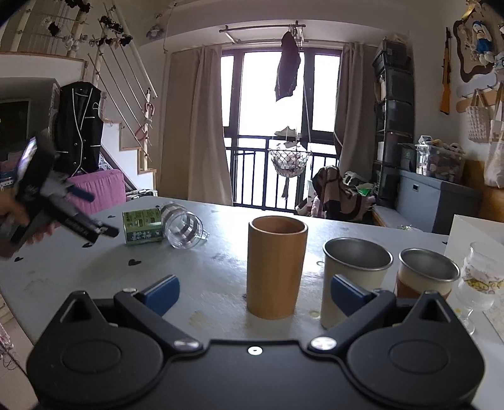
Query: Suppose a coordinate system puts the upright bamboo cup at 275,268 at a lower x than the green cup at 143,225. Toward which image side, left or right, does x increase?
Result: left
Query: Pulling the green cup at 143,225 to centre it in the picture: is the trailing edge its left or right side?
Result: left
